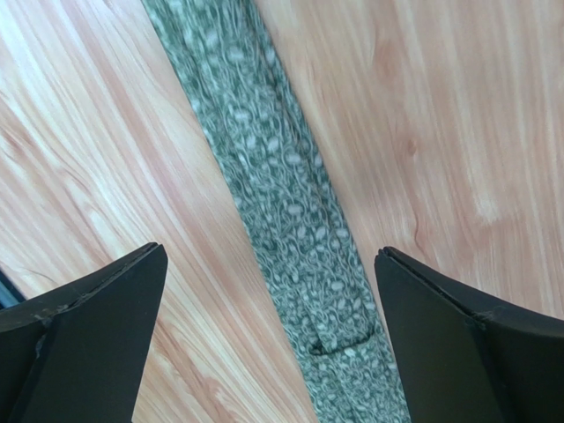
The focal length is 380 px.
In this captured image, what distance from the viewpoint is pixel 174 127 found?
0.206 metres

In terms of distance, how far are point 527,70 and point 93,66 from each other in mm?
228

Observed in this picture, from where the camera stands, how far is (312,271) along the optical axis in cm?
24.6

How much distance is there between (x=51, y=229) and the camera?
0.226 m

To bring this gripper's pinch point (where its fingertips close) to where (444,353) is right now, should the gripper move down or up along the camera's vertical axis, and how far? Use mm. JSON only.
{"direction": "down", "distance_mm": 18}

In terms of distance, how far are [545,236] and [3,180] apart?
0.331 meters

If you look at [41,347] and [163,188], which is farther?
[163,188]

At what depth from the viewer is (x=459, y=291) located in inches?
3.82

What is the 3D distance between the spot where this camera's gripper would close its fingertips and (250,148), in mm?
78

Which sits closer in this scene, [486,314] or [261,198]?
[486,314]

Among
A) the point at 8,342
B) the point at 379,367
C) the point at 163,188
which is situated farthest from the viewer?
the point at 379,367

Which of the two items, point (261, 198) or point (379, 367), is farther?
point (379, 367)

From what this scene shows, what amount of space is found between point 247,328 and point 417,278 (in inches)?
7.02

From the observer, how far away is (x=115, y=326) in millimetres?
102

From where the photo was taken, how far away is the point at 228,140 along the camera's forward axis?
205 mm

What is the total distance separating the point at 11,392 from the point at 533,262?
28.4 centimetres

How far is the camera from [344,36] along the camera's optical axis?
192 mm

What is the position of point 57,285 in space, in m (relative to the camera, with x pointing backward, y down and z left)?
(-0.241, 0.048, 0.146)

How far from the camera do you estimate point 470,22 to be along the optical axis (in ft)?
0.632

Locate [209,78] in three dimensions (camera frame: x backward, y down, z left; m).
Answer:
(-0.187, -0.066, 0.036)

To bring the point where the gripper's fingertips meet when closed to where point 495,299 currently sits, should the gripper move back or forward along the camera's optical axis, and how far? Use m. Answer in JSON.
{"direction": "back", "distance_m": 0.058}

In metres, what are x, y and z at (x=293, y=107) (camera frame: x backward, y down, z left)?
(-0.201, -0.055, -0.006)

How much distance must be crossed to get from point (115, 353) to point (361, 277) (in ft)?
0.582

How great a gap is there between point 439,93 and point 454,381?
0.536 ft

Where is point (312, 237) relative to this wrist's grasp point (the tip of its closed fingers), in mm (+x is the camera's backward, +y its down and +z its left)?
(-86, -1, -24)

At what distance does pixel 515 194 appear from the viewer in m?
0.232

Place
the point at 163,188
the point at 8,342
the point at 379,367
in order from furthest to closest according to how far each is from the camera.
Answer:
the point at 379,367
the point at 163,188
the point at 8,342
